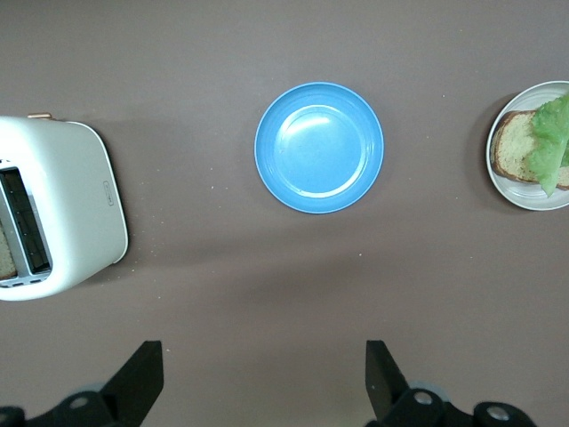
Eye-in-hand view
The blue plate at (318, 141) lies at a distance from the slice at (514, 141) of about 0.31 m.
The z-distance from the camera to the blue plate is 0.54 m.
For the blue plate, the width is 0.20 m.
